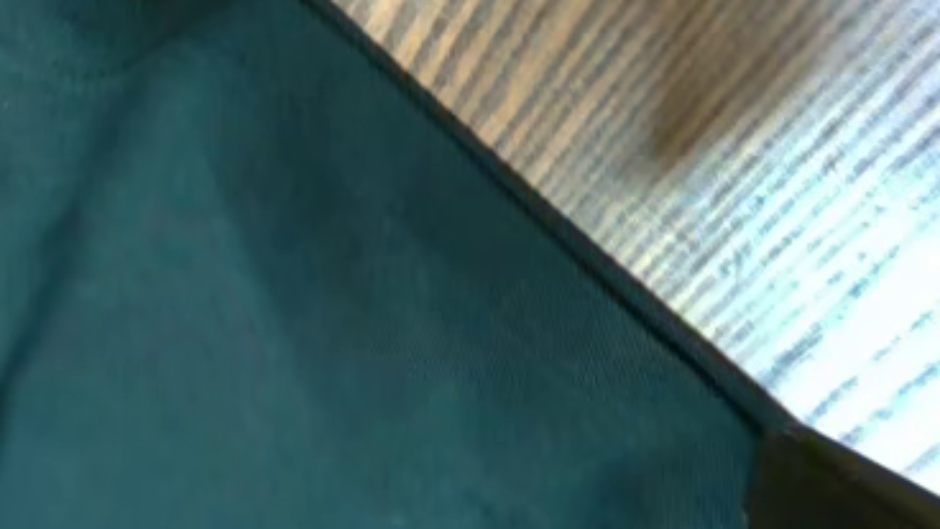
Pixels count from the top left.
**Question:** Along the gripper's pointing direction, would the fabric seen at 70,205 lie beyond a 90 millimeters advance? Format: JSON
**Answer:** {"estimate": false}

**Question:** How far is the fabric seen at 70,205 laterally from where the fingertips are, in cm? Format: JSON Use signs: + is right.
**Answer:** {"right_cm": -5}

